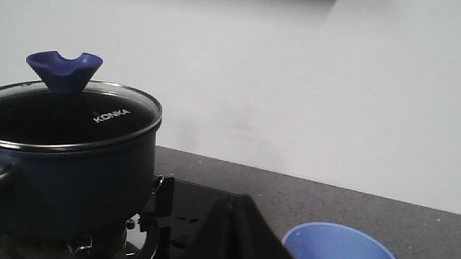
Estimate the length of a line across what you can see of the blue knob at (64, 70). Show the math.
True span ≈ 3.2 cm
Edge pixels: (64, 58), (64, 93)
Span in the image = 93 - 58 = 35 px
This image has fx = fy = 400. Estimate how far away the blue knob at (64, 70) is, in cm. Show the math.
Depth = focal length * true span / span in the image = 400 * 3.2 / 35 = 36.6 cm
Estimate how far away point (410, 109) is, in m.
0.53
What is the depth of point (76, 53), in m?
0.66
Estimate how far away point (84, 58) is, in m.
0.35
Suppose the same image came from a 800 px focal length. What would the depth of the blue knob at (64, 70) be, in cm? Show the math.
Depth = focal length * true span / span in the image = 800 * 3.2 / 35 = 73.1 cm
